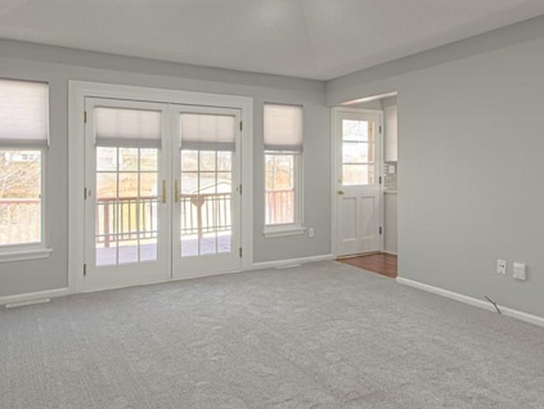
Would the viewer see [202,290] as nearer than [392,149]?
Yes

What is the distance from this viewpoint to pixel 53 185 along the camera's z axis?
4.70 m

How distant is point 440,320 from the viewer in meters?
3.89

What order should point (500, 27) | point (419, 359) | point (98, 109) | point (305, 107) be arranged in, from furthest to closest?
1. point (305, 107)
2. point (98, 109)
3. point (500, 27)
4. point (419, 359)

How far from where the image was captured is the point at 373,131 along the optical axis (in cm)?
673

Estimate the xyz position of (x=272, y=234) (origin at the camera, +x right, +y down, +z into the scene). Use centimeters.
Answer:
(1, 38, 600)

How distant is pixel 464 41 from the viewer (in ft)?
13.9

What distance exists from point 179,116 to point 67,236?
1.74 metres

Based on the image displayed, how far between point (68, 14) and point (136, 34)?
2.04ft

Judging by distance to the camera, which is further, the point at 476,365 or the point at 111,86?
the point at 111,86

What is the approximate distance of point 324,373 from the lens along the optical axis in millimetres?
2957

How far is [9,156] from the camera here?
4554 mm

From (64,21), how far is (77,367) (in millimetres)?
2866

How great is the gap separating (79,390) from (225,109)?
3.59 meters

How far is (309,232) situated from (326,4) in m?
3.09

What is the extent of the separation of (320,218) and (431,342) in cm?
311

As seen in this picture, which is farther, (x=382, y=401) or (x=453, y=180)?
(x=453, y=180)

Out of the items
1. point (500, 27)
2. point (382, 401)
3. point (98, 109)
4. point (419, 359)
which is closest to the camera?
point (382, 401)

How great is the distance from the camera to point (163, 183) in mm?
5228

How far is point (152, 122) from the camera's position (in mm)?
5128

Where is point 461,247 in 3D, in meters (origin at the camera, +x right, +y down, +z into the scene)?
(1.86, 0.42, 4.45)

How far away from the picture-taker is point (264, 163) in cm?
590

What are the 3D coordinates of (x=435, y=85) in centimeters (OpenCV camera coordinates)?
(170, -124, 460)
